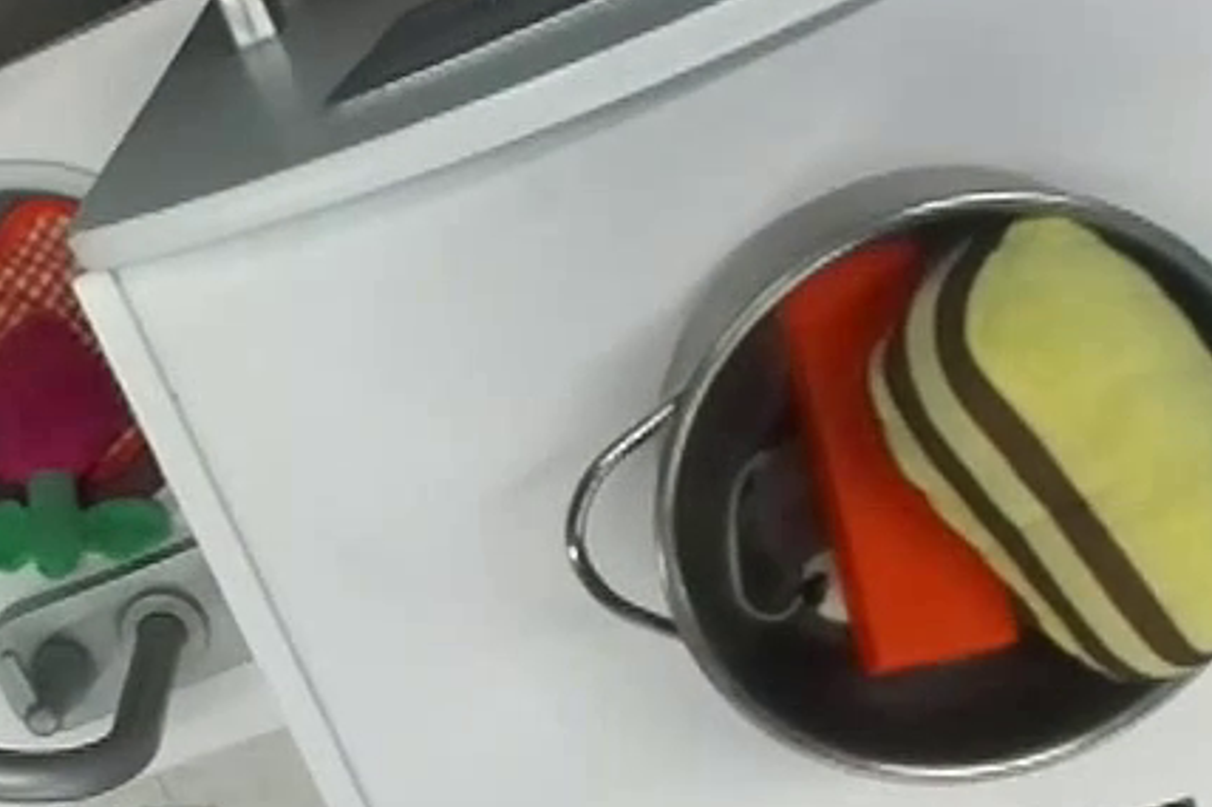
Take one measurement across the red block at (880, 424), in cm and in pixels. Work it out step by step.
Physical size ≈ 8.5 cm
Endpoints: (837, 261), (945, 663)
Apparent size = sqrt((945 - 837)^2 + (663 - 261)^2) = 416 px
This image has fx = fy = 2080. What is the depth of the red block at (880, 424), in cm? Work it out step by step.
Depth = focal length * physical size / apparent size = 2080 * 8.5 / 416 = 42.5 cm
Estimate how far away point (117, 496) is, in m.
0.89
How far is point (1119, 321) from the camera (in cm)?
37.5
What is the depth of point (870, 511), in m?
0.42
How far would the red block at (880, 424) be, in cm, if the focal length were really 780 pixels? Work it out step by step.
Depth = focal length * physical size / apparent size = 780 * 8.5 / 416 = 15.9 cm
